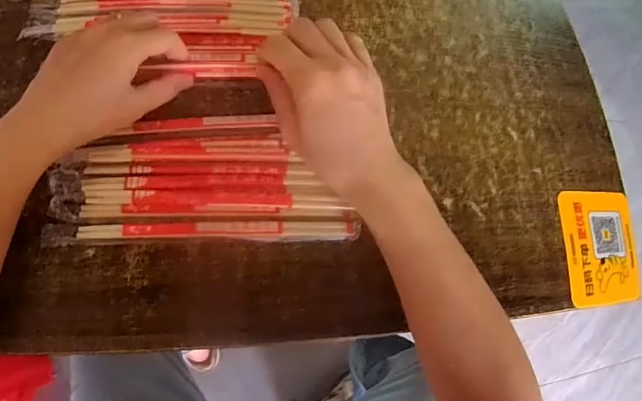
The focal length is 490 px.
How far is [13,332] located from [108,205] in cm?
11.3

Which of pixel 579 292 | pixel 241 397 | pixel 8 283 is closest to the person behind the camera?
pixel 8 283

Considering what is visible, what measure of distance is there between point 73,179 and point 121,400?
0.30m

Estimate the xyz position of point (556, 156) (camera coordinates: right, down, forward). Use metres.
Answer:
(0.214, -0.044, 0.404)

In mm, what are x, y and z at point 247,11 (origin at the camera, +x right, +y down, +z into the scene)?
(-53, -154, 371)

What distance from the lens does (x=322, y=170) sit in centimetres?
31.3

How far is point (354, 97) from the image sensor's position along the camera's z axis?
0.29m

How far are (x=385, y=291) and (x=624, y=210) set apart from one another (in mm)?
269

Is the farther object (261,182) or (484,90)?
(484,90)

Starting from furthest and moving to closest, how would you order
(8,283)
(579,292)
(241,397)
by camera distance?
(241,397), (579,292), (8,283)

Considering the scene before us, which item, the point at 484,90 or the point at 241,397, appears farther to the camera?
the point at 241,397

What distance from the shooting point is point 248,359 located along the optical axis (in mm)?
976

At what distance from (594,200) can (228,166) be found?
1.072 feet

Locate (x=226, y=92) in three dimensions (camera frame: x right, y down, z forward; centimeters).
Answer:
(-6.8, -8.1, 35.2)

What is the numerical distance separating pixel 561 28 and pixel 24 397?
101.7cm

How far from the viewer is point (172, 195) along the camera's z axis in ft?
1.04

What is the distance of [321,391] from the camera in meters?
0.99

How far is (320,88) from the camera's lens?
0.932 ft

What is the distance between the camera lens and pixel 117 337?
0.29 m

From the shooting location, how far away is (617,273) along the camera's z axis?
38.6 centimetres

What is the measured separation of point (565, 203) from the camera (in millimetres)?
394

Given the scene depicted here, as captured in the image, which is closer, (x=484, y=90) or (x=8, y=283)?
(x=8, y=283)

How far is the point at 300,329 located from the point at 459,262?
0.12 metres
